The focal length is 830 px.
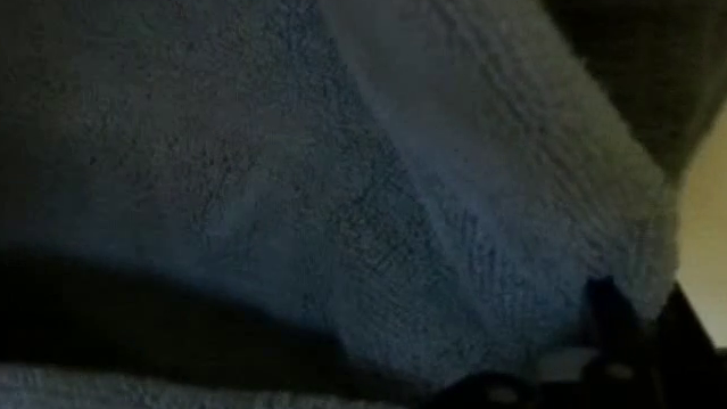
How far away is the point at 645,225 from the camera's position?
6.00 inches

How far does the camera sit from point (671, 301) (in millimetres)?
149

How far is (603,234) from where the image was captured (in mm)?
154

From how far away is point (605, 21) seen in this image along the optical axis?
32.6cm

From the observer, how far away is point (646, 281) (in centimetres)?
15.2

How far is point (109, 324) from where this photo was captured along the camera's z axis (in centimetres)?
26.5
